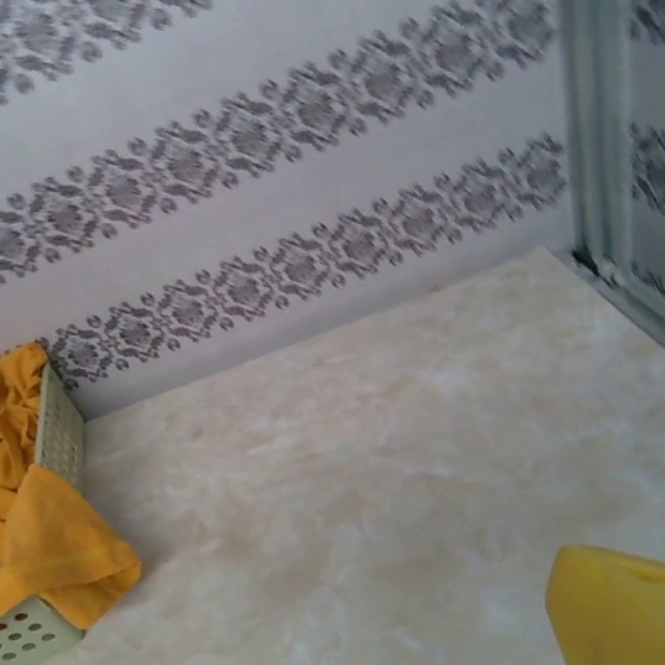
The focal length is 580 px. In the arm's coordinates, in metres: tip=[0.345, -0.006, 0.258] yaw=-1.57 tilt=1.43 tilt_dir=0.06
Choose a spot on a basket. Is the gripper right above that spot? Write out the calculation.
Basket: pixel (31, 633)
Going straight down, the gripper lands: below the image
Error right in the image ≈ -0.249 m
Error up in the image ≈ 0.154 m
Image right, in the arm's axes = (cos(yaw), sin(yaw)) = (cos(-1.57), sin(-1.57)) = (0.001, -1.000)
Image up, in the arm's axes = (-sin(yaw), cos(yaw)) = (1.000, 0.001)
Move = error right · image right + error up · image up = -0.249 · (0.001, -1.000) + 0.154 · (1.000, 0.001) = (0.154, 0.249) m
New position = tip + move = (0.345, -0.006) + (0.154, 0.249) = (0.499, 0.243) m
Distance to move = √(0.154² + 0.249²) = 0.293 m
Lined up (within 0.02 m)? 0.293 ≥ 0.02, so no
